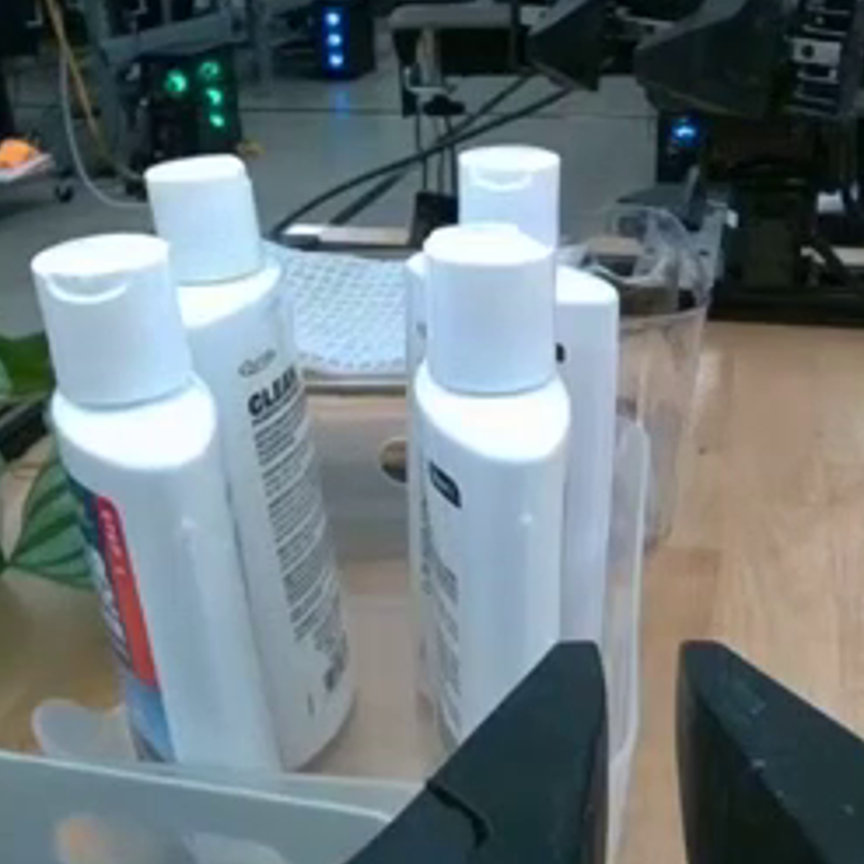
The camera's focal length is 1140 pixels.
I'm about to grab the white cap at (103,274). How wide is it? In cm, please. 2.6 cm
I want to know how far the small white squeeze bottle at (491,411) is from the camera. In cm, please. 24.5 cm
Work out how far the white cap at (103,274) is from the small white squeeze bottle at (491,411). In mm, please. 83 mm
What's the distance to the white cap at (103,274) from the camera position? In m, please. 0.220 m
